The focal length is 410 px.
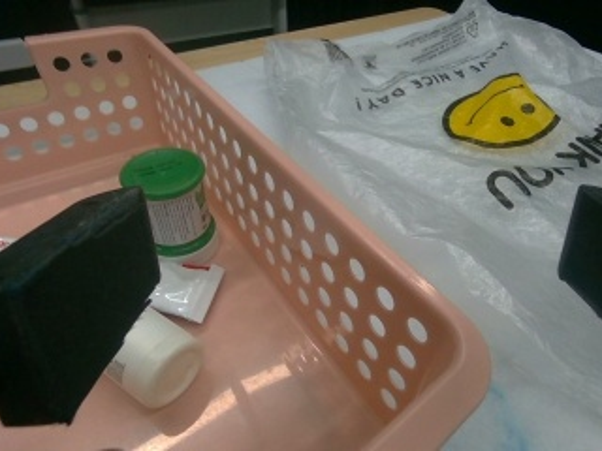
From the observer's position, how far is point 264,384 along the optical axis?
18.4cm

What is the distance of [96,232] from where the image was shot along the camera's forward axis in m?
0.069

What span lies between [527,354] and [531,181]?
15.0 centimetres

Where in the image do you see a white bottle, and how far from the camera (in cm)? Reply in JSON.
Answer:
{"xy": [155, 359], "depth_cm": 16.3}

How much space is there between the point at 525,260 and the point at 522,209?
0.159 feet

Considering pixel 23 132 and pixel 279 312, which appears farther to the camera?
pixel 23 132

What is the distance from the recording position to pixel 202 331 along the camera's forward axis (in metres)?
0.203

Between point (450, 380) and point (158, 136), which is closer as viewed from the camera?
point (450, 380)

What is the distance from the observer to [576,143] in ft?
1.071

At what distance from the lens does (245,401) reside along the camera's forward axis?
179 millimetres

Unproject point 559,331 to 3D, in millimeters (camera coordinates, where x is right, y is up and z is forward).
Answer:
(136, -56, 202)

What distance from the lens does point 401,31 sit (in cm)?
52.1

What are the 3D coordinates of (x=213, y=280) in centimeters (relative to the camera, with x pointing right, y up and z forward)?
(-4.4, -2.9, 21.6)

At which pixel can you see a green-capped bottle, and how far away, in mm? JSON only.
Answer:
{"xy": [172, 200], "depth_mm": 199}

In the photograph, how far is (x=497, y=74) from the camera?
0.413 metres

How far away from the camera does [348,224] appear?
0.141 m

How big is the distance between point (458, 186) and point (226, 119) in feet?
0.573

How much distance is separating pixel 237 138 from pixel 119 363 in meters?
0.106

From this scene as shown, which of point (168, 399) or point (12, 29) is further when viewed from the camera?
point (12, 29)
